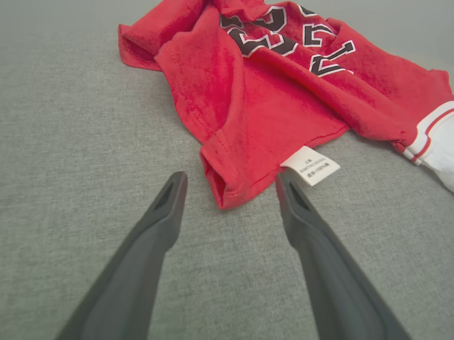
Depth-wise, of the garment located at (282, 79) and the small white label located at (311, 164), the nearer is the small white label.
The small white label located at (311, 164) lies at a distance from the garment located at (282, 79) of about 12.0 cm.
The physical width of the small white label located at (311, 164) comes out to 2.8 cm.
